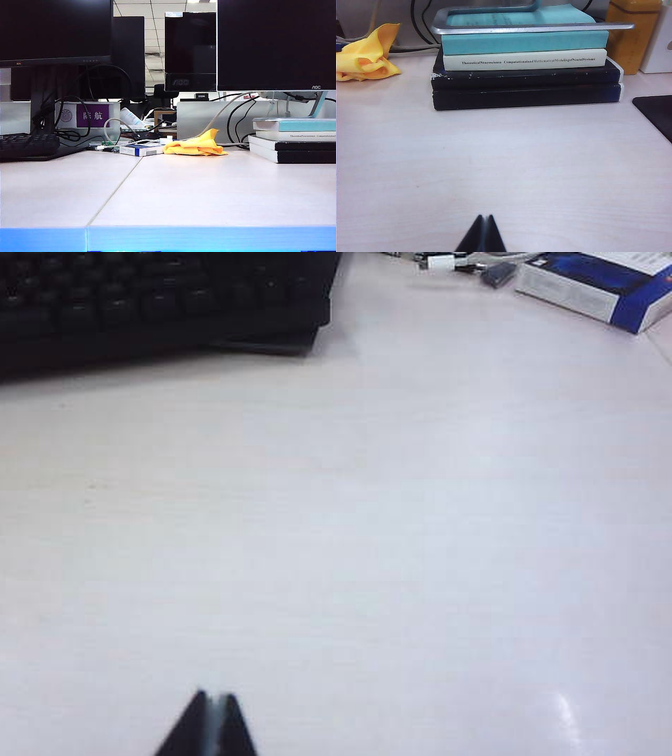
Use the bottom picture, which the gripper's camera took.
**Question:** What left-right shift would put the TCP in line with the black keyboard located at (55, 291) in metres? Positive means left.
**Answer:** 0.128

**Question:** Tool tip moves 0.8m along its heading. Still short of the black keyboard located at (55, 291) afterwards? (yes/no)
**Answer:** no

